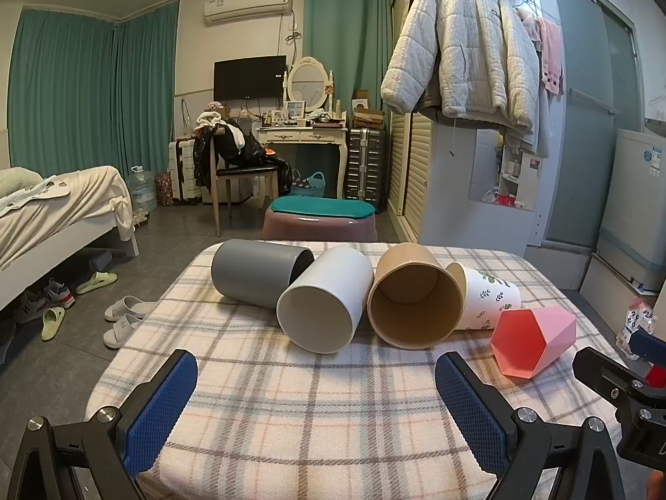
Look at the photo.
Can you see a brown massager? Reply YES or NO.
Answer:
NO
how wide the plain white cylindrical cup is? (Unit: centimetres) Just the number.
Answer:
6.6
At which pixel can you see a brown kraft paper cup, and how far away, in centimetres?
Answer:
(x=414, y=302), 31.5 cm
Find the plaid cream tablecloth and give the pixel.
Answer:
(x=307, y=420)
